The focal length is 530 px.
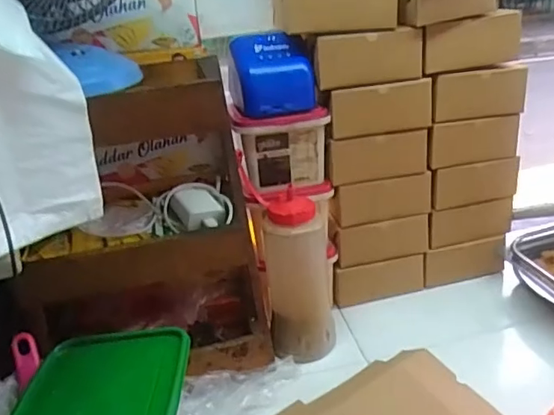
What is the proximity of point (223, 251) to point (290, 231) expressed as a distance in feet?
0.294

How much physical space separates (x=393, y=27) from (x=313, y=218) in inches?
10.42

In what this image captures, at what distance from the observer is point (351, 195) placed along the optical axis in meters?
0.756

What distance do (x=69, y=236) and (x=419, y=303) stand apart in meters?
0.532

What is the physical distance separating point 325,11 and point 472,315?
51.5 cm

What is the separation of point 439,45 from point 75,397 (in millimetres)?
593

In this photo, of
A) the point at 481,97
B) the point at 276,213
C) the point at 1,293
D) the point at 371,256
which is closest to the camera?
the point at 1,293

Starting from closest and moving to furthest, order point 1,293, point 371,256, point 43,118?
point 43,118, point 1,293, point 371,256

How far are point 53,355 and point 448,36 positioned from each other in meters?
0.610

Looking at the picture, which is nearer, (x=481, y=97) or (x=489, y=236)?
(x=481, y=97)

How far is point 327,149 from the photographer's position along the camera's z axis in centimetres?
72.7

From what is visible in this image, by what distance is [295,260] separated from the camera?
678mm

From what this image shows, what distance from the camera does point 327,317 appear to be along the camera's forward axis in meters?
0.728

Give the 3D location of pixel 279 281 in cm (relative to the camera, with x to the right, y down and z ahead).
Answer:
(0.4, 9.7, 69.2)

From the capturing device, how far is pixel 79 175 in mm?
501

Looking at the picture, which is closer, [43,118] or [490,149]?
[43,118]

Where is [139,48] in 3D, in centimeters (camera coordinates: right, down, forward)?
(-16.3, -19.0, 63.9)

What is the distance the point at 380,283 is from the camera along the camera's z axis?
0.824 metres

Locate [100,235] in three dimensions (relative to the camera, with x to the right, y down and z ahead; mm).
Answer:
(-194, 31, 594)

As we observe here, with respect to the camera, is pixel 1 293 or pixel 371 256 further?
pixel 371 256

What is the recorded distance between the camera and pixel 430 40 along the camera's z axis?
2.241ft

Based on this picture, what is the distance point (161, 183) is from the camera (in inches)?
28.05

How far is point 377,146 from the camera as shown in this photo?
730 millimetres
